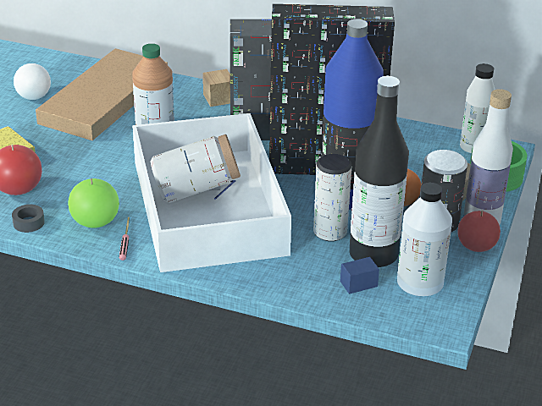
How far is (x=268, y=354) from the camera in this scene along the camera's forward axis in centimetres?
248.3

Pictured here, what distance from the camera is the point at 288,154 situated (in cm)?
189.4

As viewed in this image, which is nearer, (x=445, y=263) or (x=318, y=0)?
(x=445, y=263)

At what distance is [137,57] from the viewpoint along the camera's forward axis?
2176 mm

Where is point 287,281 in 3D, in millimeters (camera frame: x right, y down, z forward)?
(25, 116, 1692)

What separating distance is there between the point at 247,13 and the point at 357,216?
0.707 metres

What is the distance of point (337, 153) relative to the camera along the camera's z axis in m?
1.783

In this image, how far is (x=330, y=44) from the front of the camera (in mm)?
1772

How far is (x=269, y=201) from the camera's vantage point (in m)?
1.824

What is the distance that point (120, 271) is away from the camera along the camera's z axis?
1.714 m

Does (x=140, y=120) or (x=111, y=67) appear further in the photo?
(x=111, y=67)

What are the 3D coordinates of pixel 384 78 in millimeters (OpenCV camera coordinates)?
(157, -173, 1582)

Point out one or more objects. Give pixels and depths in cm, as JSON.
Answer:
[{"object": "can", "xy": [332, 197], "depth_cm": 171.7}, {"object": "jar", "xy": [195, 168], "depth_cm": 178.2}]

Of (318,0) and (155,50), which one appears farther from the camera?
(318,0)

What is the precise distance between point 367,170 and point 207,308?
105.7 centimetres

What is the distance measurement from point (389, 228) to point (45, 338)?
1101 mm

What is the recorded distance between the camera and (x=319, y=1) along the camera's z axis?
7.136 feet

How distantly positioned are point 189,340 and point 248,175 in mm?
715
